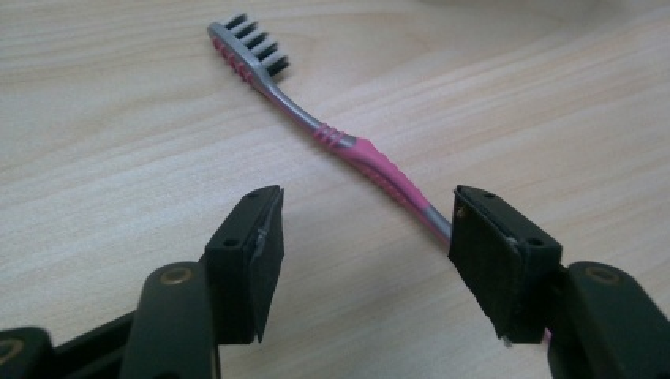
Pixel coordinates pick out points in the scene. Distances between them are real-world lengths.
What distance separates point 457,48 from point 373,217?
9.1 cm

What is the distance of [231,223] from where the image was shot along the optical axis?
7.9 centimetres

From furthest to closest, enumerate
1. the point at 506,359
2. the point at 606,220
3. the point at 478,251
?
the point at 606,220 > the point at 506,359 > the point at 478,251

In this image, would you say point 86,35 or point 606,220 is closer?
point 86,35

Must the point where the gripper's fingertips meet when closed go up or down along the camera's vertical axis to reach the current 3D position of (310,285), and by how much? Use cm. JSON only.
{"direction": "down", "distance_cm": 2.8}

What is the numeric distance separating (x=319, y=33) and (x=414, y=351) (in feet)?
0.445

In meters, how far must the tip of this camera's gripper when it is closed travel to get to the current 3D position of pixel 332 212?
0.024

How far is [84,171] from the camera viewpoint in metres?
0.118

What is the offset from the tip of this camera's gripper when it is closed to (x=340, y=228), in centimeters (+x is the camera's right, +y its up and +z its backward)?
(-0.8, -0.8, -2.1)

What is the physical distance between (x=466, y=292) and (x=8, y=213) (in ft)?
0.550

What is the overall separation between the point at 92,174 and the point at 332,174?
0.085m

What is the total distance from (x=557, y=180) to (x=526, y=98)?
1.65 inches

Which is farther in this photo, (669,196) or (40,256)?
(669,196)

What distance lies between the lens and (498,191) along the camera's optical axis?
15.4 centimetres

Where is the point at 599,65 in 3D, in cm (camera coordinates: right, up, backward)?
(13.9, 6.6, -17.9)

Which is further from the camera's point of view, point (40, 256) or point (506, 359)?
point (506, 359)

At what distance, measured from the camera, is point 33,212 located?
113mm

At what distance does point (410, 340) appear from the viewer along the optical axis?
0.133 metres

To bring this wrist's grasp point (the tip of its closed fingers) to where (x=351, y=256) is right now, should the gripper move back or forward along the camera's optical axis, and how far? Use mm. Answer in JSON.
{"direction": "forward", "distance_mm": 20}

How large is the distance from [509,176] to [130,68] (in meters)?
0.163

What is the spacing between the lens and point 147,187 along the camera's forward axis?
122mm

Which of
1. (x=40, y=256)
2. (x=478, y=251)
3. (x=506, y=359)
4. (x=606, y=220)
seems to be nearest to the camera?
(x=478, y=251)

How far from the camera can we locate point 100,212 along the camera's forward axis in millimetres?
117

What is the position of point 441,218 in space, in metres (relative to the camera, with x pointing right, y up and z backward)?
(0.042, -0.012, -0.137)

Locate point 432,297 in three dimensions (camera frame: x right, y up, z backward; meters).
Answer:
(0.039, -0.044, -0.138)

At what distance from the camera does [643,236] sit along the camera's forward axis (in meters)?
0.169

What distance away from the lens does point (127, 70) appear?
0.126 metres
